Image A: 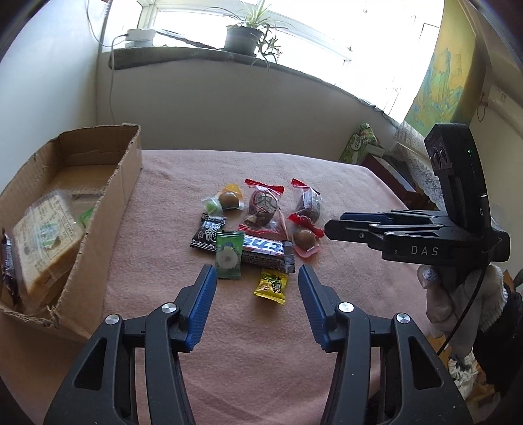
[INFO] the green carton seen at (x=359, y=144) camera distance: 89.6 centimeters.
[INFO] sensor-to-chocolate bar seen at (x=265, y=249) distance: 18.9 centimeters.
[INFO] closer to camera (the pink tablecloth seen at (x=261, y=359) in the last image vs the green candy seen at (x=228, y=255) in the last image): The pink tablecloth.
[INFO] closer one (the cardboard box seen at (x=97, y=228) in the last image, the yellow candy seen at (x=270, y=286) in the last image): The cardboard box.
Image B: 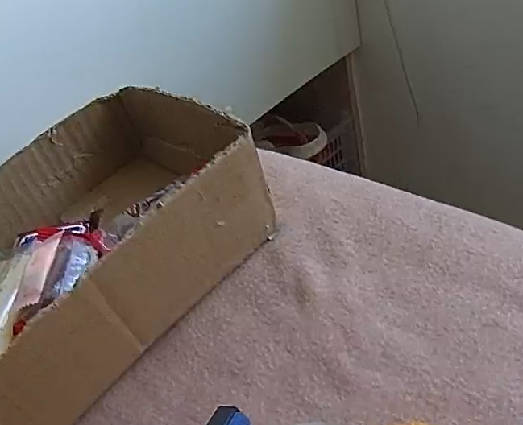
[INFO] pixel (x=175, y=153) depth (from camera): 33.2 centimeters.
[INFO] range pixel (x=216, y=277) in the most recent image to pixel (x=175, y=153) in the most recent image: 11.6 centimeters.
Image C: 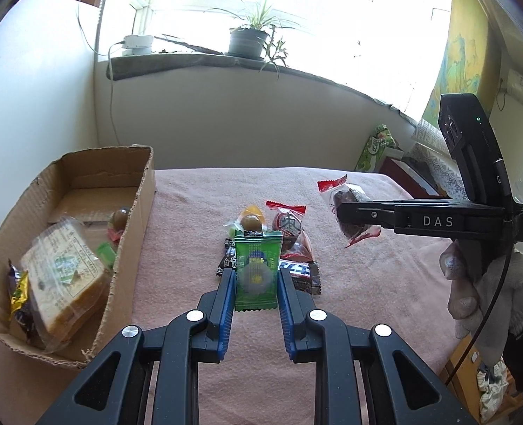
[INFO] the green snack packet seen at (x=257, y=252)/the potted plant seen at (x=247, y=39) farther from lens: The potted plant.
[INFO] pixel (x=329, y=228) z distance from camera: 29.4 centimeters.
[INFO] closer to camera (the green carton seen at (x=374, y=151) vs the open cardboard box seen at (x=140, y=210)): The open cardboard box.
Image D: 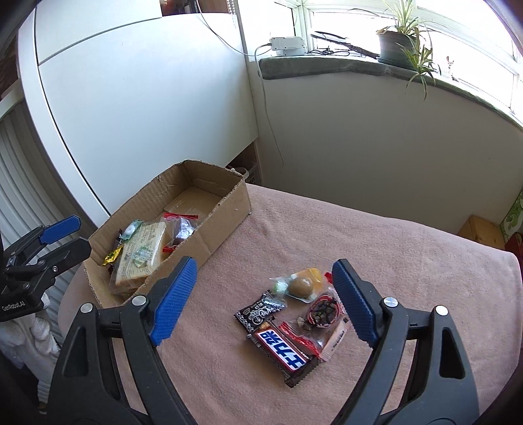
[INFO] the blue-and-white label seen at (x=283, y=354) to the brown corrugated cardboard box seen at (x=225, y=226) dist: 17.6 centimeters.
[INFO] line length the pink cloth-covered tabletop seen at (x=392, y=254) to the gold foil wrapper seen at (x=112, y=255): 38.8 centimeters.
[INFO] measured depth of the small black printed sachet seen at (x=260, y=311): 19.5 centimeters.
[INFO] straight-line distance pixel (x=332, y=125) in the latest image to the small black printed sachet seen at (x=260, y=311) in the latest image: 60.0 centimeters.
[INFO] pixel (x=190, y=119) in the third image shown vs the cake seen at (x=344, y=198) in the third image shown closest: The cake seen at (x=344, y=198) in the third image shown.
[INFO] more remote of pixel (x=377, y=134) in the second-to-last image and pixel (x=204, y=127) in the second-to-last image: Pixel (x=377, y=134) in the second-to-last image.
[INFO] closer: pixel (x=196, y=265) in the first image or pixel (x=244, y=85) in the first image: Pixel (x=196, y=265) in the first image.
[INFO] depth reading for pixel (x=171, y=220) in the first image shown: 20.7 centimeters.
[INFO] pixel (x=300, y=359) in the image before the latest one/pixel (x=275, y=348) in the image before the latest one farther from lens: Pixel (x=275, y=348) in the image before the latest one.
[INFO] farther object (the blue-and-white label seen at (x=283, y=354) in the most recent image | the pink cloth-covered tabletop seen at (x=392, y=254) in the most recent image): The pink cloth-covered tabletop.
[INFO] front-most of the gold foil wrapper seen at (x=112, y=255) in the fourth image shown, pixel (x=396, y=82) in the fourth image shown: The gold foil wrapper seen at (x=112, y=255) in the fourth image shown.
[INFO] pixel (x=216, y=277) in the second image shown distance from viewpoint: 24.9 centimeters.
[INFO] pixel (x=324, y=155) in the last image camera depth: 68.4 centimeters.
